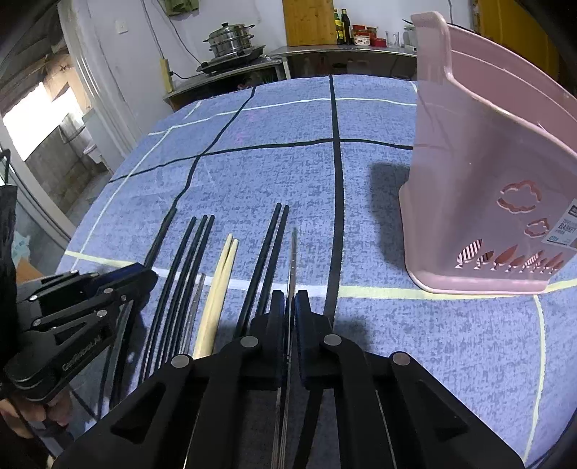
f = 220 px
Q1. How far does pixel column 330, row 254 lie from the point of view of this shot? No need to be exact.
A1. 0.14 m or so.

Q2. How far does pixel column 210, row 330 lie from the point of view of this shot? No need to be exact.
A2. 0.13 m or so.

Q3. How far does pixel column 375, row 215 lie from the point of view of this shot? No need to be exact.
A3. 0.15 m or so.

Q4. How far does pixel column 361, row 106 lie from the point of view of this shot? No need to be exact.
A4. 0.26 m or so.

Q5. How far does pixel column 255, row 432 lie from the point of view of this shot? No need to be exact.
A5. 0.09 m or so.

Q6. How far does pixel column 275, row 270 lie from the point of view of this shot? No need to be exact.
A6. 0.14 m or so.

